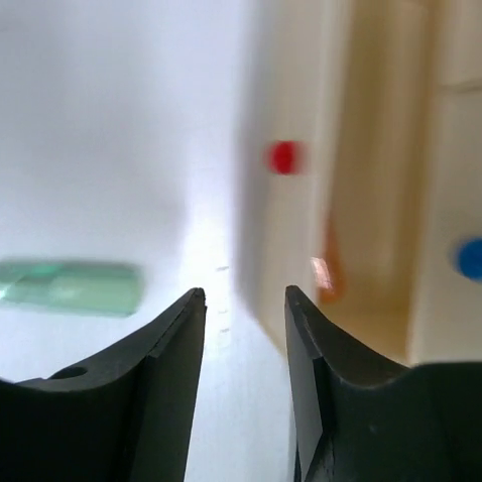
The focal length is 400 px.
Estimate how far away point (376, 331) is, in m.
0.267
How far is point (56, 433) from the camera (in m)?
0.048
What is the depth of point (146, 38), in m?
0.221
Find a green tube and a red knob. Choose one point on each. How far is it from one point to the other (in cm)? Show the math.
Green tube: pixel (74, 286), depth ≈ 22.6 cm
Red knob: pixel (284, 153), depth ≈ 21.5 cm
Gap across the image ≈ 14.0 cm
Depth gap = 22.6 − 21.5 = 1.1 cm
Straight-line distance = √(gap across the image² + depth gap²) = √(14.0² + 1.1²) = 14.0 cm
